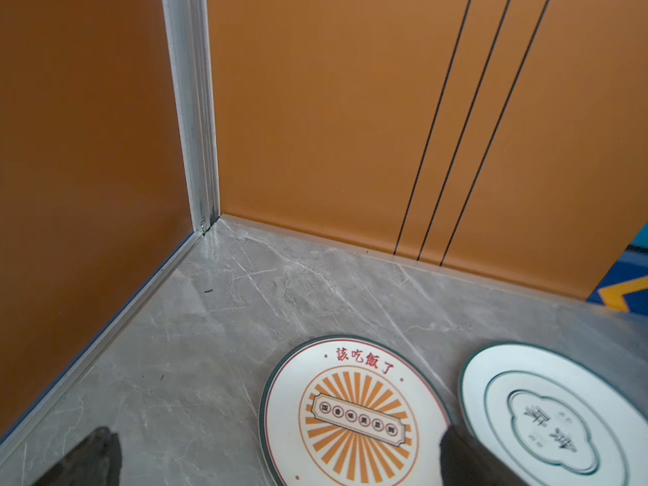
Which of these is closer to the viewer: the spot at pixel (x=20, y=151) or the spot at pixel (x=478, y=315)?

spot at pixel (x=20, y=151)

Tell me if the spot at pixel (x=522, y=95) is nearer to the camera than 70 centimetres. Return a boolean.

true

Can you tell how far the spot at pixel (x=407, y=341) is from the camera? Report lengths in cm. Digits only.

42.0

From the camera, how far is the spot at pixel (x=345, y=297)? Report lengths in cm. Digits only.

45.9

closest to cam between the spot at pixel (x=490, y=227) and the spot at pixel (x=198, y=340)?

spot at pixel (x=198, y=340)

